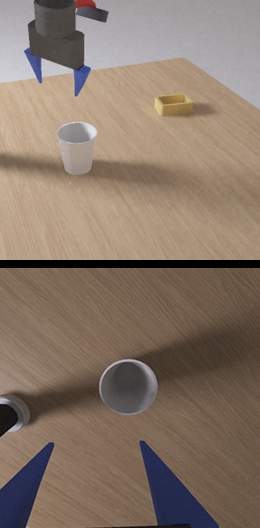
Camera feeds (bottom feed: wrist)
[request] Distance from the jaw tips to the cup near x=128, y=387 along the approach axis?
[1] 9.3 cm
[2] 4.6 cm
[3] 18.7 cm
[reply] 3
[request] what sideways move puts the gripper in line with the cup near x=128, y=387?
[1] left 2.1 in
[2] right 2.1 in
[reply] 2
